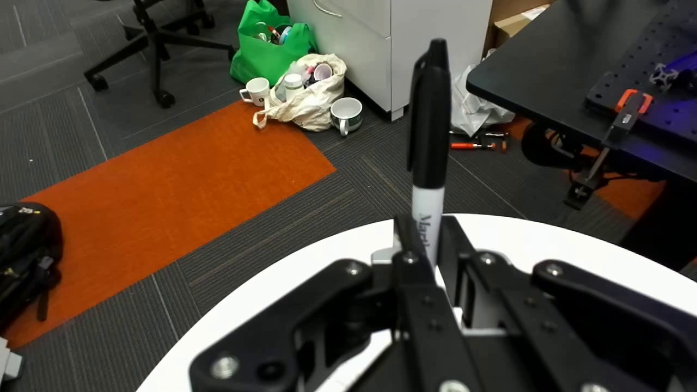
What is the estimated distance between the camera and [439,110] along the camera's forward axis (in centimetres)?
15.3

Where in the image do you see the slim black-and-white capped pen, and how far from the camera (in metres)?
[428,153], 0.158 metres

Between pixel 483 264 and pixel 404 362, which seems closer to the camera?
pixel 404 362

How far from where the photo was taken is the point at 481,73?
53.3 cm

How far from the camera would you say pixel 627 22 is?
0.579 metres

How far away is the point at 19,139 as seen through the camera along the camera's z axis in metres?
1.581

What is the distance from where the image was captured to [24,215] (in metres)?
1.186

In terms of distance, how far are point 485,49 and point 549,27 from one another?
1.048 m

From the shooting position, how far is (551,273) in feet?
0.386

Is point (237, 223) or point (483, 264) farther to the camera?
point (237, 223)

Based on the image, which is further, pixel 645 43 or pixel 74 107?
pixel 74 107

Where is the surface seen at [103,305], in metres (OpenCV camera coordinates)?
(-0.706, 0.308, 1.139)

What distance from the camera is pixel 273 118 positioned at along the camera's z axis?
1561 millimetres

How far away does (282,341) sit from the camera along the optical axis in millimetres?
91

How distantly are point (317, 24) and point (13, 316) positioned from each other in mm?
1361

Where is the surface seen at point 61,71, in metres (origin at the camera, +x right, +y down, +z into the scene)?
(-1.340, -0.582, 1.850)

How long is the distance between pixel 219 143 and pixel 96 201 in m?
0.456

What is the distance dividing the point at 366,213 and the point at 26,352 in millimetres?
1002
